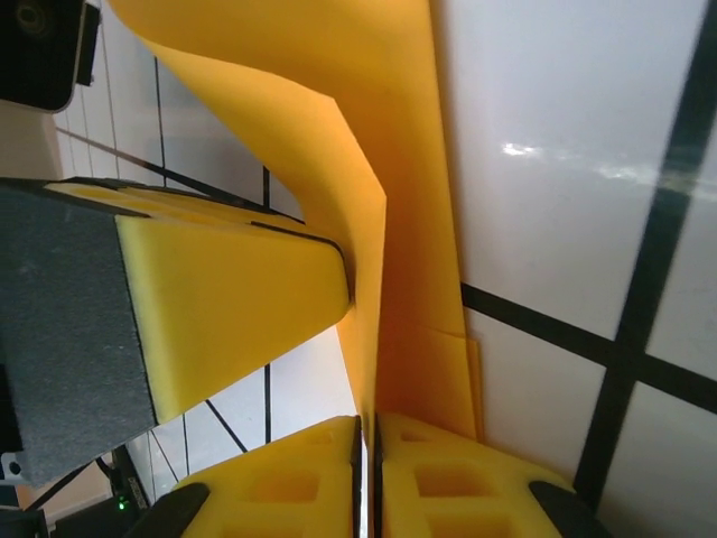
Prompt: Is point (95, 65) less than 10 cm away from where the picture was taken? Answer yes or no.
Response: no

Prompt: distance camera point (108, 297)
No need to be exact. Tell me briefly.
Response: Point (108, 297) lies at roughly 7 cm from the camera.

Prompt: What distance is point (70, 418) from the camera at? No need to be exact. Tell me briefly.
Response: From the lens, point (70, 418) is about 8 cm away.

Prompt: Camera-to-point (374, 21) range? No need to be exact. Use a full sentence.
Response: As far as I can tell, point (374, 21) is 8 cm from the camera.

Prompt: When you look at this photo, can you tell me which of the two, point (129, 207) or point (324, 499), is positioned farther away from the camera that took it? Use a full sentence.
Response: Comparing how far point (129, 207) and point (324, 499) are from the camera, the farther is point (129, 207).

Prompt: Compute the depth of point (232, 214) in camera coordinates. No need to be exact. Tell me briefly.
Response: Measured from the camera, point (232, 214) is 10 cm away.

